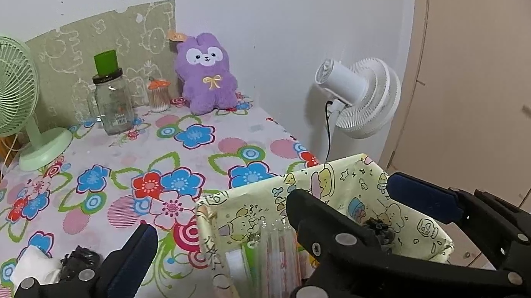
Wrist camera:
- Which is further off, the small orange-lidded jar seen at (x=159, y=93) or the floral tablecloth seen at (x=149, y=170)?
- the small orange-lidded jar
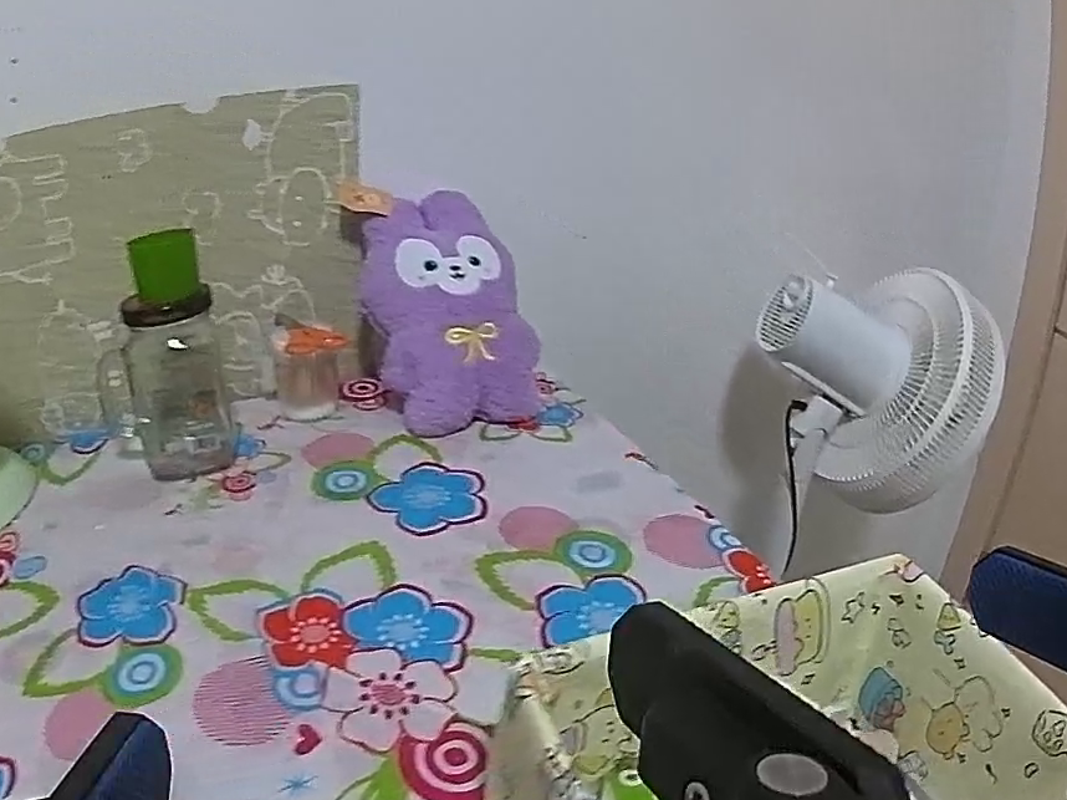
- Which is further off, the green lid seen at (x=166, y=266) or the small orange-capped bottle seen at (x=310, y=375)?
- the small orange-capped bottle
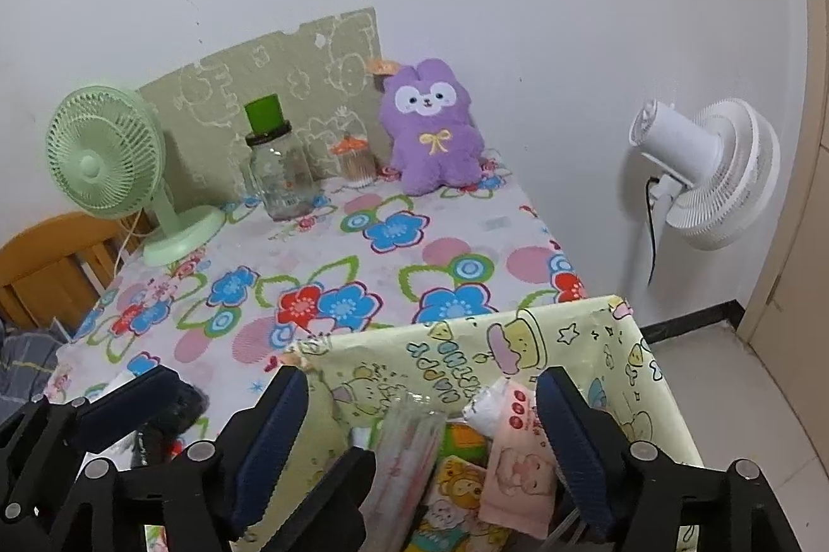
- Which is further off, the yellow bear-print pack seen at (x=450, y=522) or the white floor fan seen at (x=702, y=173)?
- the white floor fan
